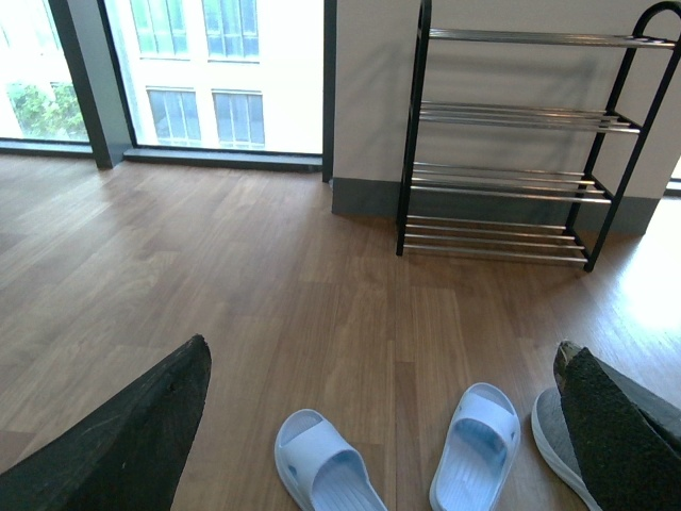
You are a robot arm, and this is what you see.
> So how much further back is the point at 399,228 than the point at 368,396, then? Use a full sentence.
Seen from the camera, the point at 399,228 lies further off than the point at 368,396 by about 398 millimeters.
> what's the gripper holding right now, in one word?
nothing
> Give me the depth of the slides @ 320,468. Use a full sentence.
In this image, the depth of the slides @ 320,468 is roughly 566 millimeters.
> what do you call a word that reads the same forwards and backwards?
a palindrome
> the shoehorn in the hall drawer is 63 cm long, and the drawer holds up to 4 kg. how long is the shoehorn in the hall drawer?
the shoehorn is 63 cm long.
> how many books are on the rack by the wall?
there aren't any books on it, the rack's shelves are empty.
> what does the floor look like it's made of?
wood or wood-look planks
